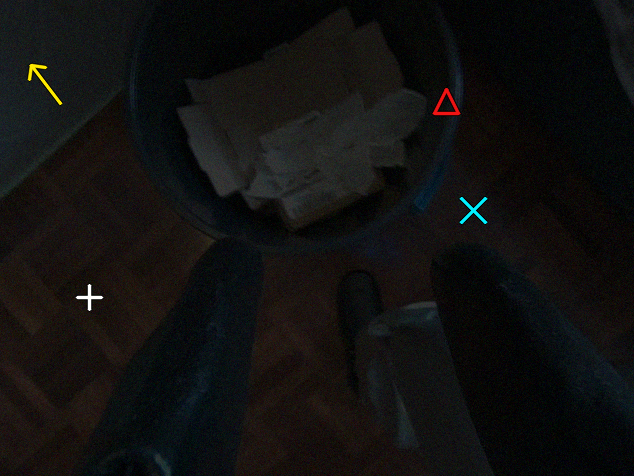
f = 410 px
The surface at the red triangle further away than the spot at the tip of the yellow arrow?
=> No
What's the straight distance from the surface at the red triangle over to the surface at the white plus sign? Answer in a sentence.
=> It's about 60.5cm.
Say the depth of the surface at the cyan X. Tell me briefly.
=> Close to 62.0cm.
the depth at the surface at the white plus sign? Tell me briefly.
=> Depth: 64.3cm.
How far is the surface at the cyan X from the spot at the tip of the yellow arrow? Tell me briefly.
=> 63.0cm
